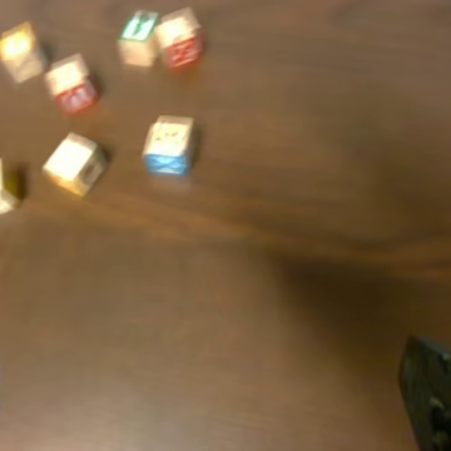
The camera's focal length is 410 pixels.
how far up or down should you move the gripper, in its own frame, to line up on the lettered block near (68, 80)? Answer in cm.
3.8 cm up
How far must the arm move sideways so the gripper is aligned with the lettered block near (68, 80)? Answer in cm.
11.0 cm to the left
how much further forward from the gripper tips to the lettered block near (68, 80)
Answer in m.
0.303 m
